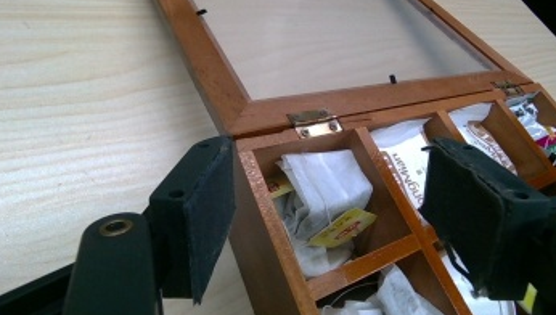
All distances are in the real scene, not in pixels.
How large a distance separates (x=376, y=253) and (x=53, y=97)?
177 mm

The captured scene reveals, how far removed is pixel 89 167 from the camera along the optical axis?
0.572 ft

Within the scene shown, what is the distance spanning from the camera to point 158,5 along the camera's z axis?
8.23 inches

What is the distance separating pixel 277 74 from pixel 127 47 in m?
0.094

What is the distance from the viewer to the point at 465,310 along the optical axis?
0.459ft

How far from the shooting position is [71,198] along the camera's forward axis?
16.5 cm

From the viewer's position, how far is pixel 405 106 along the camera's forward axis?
0.645ft

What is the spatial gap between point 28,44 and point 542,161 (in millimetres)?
312

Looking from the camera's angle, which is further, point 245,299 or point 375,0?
point 375,0

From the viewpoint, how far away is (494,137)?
0.229 meters

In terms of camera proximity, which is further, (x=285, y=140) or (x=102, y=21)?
(x=102, y=21)

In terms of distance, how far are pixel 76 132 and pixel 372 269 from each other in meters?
0.156

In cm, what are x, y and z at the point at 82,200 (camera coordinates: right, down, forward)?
(-8.9, 1.9, 16.6)

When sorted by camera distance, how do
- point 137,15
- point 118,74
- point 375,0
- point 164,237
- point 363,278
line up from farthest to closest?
1. point 375,0
2. point 137,15
3. point 118,74
4. point 363,278
5. point 164,237

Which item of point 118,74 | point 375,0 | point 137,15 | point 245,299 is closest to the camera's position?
point 245,299

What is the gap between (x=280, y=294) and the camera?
0.434 ft

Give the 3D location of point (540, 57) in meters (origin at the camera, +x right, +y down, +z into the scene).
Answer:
(0.332, -0.127, 0.410)

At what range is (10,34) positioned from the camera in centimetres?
19.7

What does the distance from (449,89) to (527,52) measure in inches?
11.16

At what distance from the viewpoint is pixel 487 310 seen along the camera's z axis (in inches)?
5.89

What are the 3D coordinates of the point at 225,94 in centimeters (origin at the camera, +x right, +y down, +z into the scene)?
(-2.4, -3.0, 16.6)

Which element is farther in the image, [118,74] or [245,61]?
[245,61]

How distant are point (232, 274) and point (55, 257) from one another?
0.074 m
